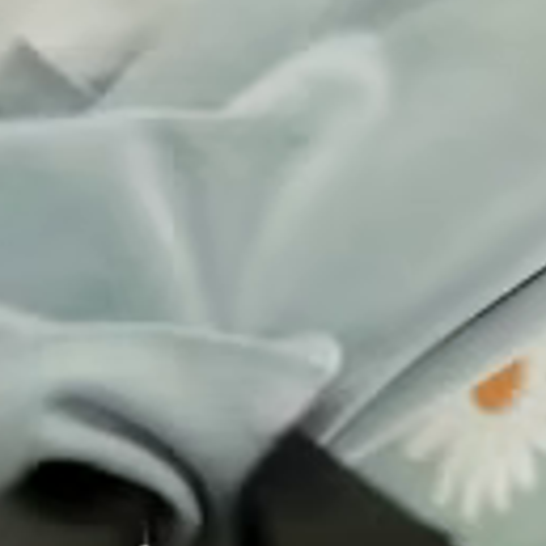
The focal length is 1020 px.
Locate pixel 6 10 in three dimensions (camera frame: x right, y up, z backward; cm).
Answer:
(-7.1, 7.0, -26.6)

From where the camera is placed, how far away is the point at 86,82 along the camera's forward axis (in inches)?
11.19

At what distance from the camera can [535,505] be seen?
452 mm

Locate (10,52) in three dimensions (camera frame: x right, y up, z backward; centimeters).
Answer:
(-7.0, 5.9, -26.7)

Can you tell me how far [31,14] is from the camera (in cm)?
27.1

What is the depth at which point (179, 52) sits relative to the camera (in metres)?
0.297

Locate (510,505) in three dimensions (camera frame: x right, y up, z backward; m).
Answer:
(0.100, -0.099, -0.439)

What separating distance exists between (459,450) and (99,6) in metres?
0.229

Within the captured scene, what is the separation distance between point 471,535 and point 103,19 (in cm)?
26.0

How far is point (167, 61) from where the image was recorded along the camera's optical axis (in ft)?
0.968

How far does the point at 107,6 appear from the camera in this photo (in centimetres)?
28.7

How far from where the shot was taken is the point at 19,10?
268mm

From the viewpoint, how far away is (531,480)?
44.7 centimetres

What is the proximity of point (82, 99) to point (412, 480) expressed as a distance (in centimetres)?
20.0

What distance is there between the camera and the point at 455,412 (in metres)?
0.407
